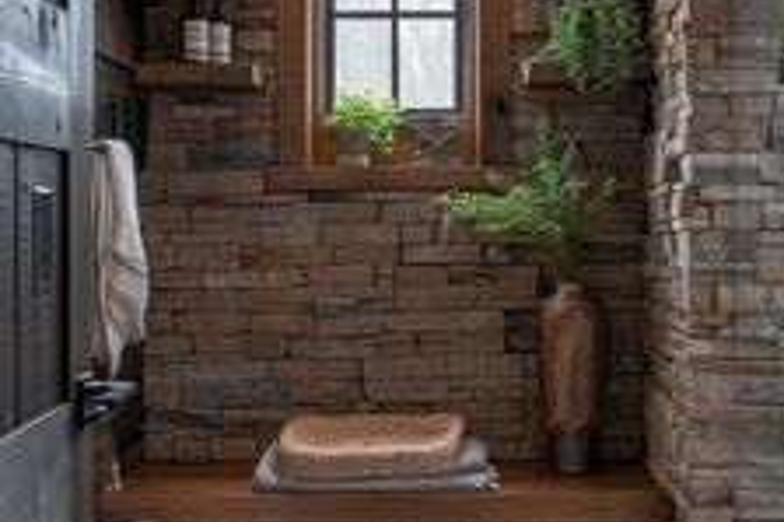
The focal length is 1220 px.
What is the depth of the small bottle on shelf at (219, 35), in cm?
343.9
